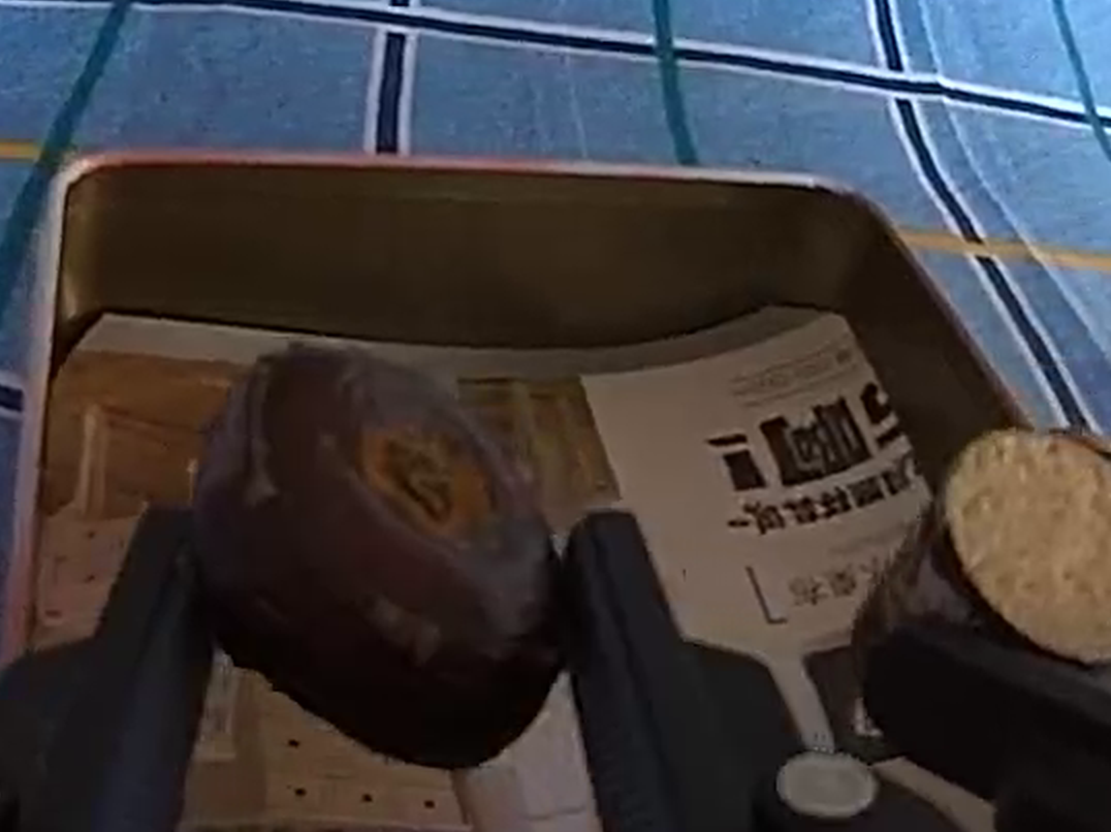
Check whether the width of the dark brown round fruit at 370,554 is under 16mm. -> no
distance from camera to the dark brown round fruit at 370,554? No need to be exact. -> The distance between the lens and the dark brown round fruit at 370,554 is 4in.
